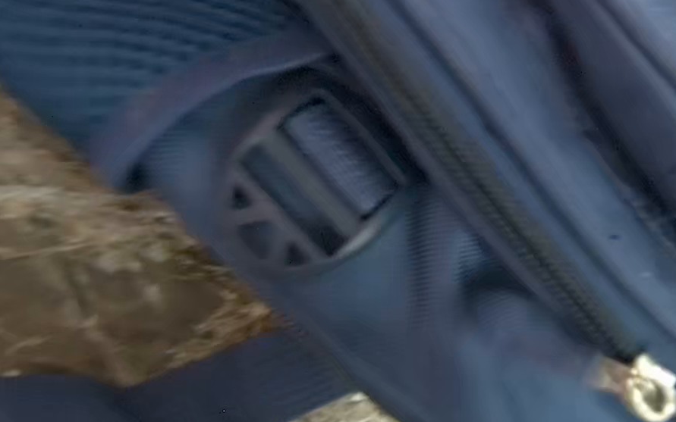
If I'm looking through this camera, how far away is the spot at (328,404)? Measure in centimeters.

15.5 centimeters

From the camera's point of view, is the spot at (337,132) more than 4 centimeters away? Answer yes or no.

yes

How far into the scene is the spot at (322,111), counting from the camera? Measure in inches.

4.0 inches

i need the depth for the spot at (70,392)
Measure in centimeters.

13.6 centimeters

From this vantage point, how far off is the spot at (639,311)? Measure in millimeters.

82 millimeters

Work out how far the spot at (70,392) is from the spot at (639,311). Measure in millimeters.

128 millimeters

